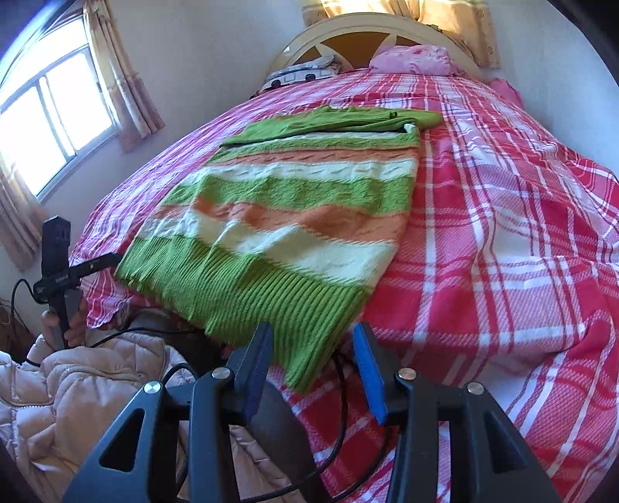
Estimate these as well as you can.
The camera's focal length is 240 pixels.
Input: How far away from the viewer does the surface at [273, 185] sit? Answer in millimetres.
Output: 271 millimetres
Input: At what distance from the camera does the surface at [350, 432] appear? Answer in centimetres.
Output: 13.4 centimetres
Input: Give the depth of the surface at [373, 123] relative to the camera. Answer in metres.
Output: 0.314 metres
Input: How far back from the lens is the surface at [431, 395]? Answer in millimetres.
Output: 62 millimetres
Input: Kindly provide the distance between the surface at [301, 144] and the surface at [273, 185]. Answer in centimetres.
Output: 9.9 centimetres
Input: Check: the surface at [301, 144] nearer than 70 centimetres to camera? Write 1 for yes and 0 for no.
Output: 1
